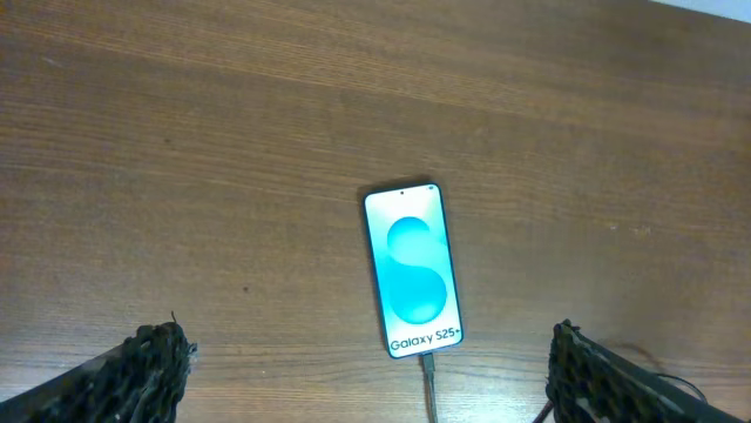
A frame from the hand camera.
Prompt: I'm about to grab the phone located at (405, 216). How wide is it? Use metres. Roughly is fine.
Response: 0.07

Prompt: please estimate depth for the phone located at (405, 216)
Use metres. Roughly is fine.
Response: 0.36

